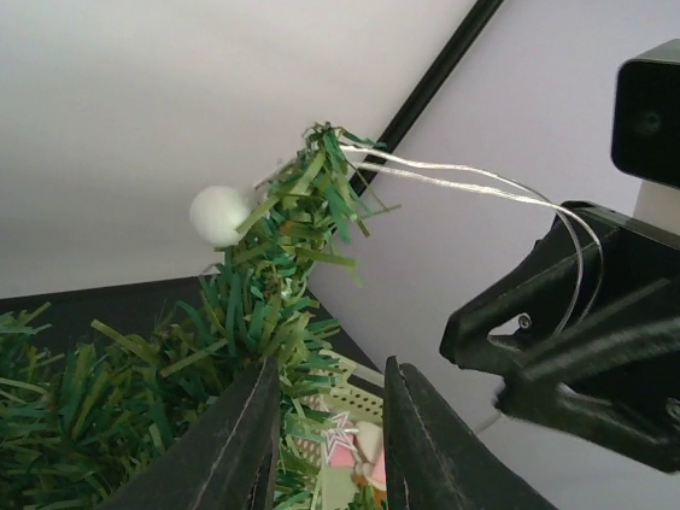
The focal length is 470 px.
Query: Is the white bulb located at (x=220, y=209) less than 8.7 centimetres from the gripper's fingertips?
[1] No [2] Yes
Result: [2] Yes
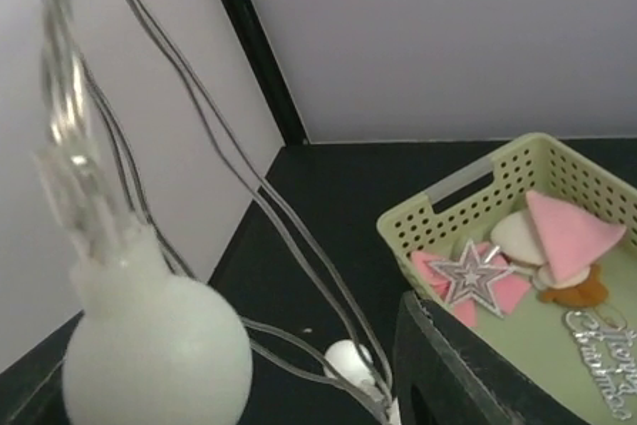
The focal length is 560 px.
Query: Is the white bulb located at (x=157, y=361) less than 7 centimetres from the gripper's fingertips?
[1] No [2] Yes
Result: [2] Yes
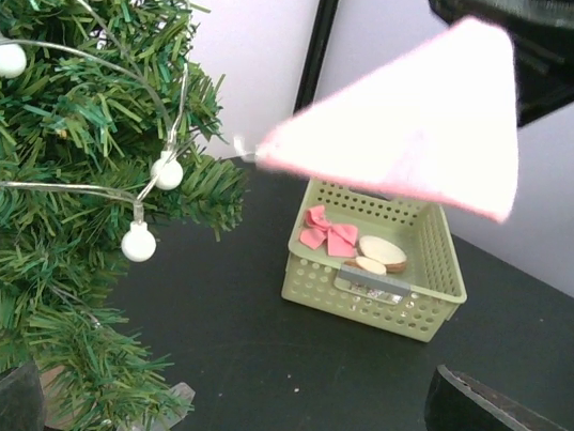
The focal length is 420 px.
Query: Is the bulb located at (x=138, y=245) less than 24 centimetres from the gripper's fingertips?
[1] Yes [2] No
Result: [1] Yes
